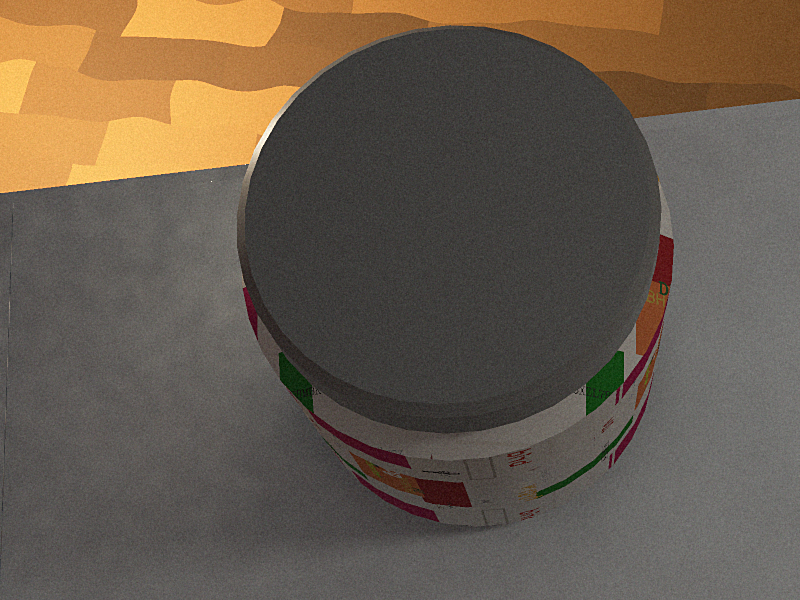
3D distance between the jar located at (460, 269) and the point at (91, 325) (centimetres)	14.3
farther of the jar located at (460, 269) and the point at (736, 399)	point at (736, 399)
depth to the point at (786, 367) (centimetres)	32.2
